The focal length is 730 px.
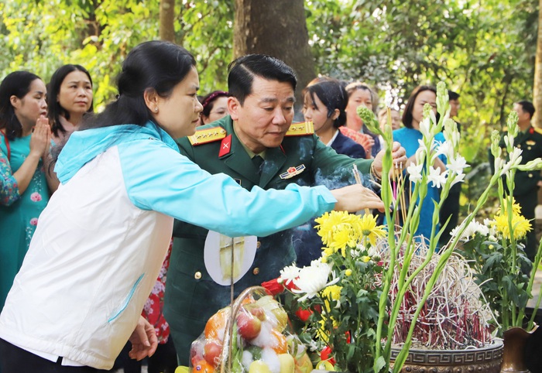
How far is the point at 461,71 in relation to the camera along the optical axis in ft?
37.7

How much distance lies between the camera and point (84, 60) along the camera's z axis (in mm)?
9773

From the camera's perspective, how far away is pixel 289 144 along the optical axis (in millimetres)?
2920

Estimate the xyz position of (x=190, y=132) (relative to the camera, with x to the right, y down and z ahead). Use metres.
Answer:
(-0.24, -0.16, 2.16)

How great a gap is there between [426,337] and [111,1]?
7851 mm

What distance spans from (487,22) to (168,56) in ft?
30.3

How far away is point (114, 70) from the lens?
32.0ft

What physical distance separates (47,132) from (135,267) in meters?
2.20

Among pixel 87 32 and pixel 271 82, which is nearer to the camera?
pixel 271 82

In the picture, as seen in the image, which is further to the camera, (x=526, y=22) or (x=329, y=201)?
(x=526, y=22)

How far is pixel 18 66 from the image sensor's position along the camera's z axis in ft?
39.6

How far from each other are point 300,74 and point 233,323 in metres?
4.23

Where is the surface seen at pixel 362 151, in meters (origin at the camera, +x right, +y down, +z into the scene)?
(0.49, -0.19, 3.90)

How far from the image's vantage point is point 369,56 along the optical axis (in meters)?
9.52

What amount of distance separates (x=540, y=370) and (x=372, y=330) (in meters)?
1.03

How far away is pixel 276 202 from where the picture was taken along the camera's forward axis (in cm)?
178

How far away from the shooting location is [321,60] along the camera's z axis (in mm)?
9320

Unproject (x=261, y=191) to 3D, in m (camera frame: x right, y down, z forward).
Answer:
(-0.02, 0.01, 1.80)

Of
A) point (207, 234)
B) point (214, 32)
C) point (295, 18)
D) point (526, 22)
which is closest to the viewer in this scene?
point (207, 234)

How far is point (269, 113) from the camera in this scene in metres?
2.72

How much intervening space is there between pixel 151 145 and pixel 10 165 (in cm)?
222

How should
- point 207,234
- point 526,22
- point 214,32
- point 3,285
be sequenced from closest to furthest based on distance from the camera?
point 207,234
point 3,285
point 214,32
point 526,22

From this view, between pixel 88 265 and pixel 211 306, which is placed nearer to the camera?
pixel 88 265
